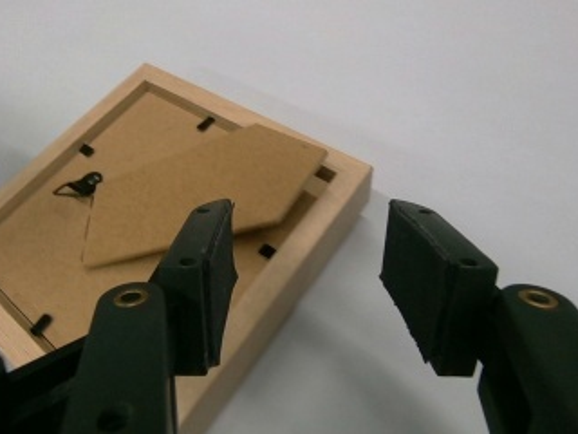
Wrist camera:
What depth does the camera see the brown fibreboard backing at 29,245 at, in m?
Somewhere near 0.142 m.
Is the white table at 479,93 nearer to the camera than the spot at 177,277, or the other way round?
The spot at 177,277 is nearer.
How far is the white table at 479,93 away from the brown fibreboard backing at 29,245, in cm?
Roughly 20.9 cm.
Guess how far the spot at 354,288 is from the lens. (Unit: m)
Somewhere near 0.149 m.
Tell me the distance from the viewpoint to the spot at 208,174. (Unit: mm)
Close to 134 mm.
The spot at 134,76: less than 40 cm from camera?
yes
